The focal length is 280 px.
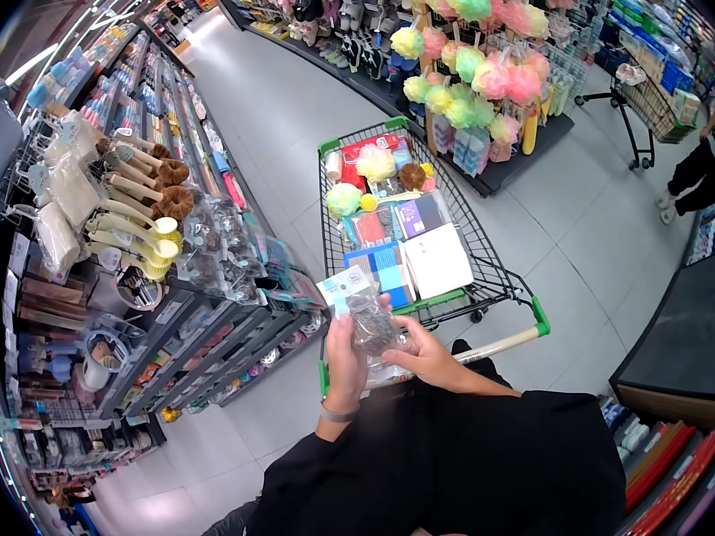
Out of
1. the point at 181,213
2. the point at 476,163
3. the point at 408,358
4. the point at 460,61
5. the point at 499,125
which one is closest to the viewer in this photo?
the point at 408,358

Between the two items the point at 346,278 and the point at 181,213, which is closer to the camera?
the point at 346,278

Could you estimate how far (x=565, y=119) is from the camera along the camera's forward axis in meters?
1.55

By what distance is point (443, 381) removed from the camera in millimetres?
341

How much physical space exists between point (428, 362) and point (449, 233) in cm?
58.1

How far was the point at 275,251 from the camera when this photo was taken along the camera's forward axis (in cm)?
110.1

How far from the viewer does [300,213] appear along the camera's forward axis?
78.27 inches

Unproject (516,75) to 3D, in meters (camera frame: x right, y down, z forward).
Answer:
(0.517, -0.633, 0.622)

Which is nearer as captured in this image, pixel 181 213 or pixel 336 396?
pixel 336 396

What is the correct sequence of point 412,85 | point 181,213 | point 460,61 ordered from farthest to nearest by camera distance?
point 412,85 > point 460,61 > point 181,213

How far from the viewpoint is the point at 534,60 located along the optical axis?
594mm

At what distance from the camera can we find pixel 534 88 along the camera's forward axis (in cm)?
62.5

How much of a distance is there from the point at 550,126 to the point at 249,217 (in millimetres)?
2359

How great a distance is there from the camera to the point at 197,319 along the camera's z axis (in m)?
0.78

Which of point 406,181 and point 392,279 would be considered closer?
point 392,279

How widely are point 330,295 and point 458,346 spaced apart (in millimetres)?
455

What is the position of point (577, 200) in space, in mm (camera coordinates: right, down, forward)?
(1558, -478, 1451)

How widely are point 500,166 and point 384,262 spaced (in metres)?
1.22

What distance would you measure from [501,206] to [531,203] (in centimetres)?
22.1

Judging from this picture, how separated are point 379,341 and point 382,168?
692 millimetres

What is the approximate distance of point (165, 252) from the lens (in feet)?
1.54

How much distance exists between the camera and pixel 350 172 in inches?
39.28

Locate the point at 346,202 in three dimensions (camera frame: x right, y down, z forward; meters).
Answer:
(-0.038, -0.215, 0.895)
